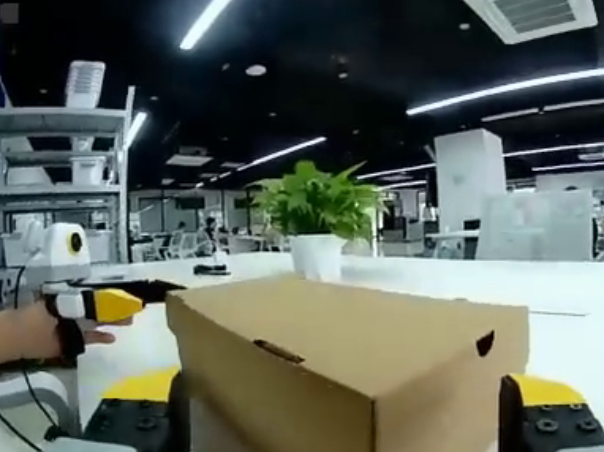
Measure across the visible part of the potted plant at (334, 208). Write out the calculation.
Physical span ≈ 27.1 cm
Endpoints: (289, 236), (372, 186)
Span in pixels = sqrt((372 - 289)^2 + (236 - 186)^2) = 97 px
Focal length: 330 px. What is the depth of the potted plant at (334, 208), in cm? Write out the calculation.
Depth = focal length * physical span / span in pixels = 330 * 27.1 / 97 = 92.2 cm
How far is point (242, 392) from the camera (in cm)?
18.5
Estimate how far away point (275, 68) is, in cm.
333.0
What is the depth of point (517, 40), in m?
2.275
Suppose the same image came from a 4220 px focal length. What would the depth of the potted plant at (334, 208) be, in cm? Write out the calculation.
Depth = focal length * physical span / span in pixels = 4220 * 27.1 / 97 = 1179.0 cm
